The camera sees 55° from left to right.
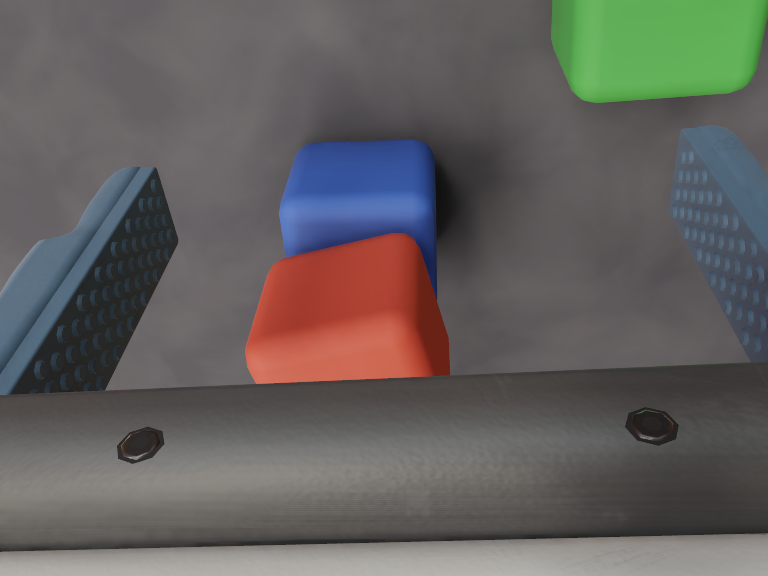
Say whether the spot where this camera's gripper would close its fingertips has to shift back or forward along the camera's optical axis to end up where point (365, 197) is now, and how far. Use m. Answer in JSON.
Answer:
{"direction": "forward", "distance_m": 0.087}

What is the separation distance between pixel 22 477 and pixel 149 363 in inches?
11.77

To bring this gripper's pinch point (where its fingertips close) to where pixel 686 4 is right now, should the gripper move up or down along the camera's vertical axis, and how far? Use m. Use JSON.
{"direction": "up", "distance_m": 0.056}

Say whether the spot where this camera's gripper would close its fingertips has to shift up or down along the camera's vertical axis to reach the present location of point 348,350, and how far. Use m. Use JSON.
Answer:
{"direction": "down", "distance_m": 0.040}

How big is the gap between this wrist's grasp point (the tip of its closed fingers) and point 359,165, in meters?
0.11

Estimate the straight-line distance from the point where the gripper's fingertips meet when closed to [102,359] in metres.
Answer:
0.07

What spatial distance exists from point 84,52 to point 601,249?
0.22m

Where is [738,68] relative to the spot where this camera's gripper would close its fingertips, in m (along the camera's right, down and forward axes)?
(0.096, -0.042, 0.051)

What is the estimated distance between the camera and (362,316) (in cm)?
21.2

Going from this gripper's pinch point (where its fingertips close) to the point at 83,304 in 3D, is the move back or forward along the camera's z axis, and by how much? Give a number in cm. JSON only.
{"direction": "back", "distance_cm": 3.8}

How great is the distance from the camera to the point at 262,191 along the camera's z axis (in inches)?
11.86

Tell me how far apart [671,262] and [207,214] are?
0.647ft

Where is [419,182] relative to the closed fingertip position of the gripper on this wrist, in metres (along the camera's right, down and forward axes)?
(0.006, -0.015, 0.094)

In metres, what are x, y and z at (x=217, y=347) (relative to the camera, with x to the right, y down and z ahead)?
(-0.080, 0.028, 0.352)

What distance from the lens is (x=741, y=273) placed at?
122 mm

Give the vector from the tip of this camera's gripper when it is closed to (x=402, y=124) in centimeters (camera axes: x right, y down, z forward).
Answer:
(0.1, -4.0, 11.9)

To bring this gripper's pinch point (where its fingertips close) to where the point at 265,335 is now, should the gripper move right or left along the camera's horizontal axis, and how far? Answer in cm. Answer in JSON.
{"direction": "left", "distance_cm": 4.2}

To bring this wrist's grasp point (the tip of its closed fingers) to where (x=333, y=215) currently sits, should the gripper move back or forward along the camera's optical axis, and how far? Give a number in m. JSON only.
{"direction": "forward", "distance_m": 0.087}

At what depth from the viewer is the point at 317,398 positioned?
0.254 feet

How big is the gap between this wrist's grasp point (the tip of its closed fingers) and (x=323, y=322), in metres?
0.07
